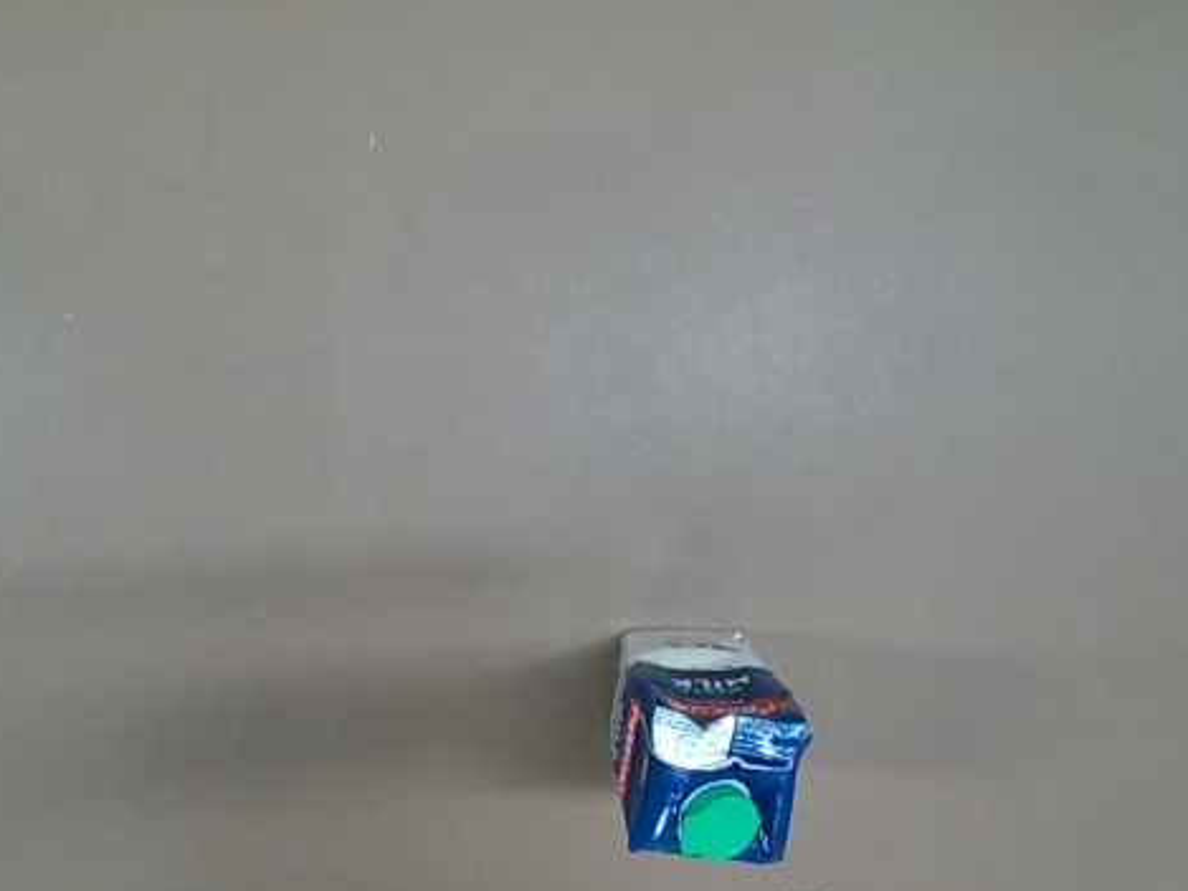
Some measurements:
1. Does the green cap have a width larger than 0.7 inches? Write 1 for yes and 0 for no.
1
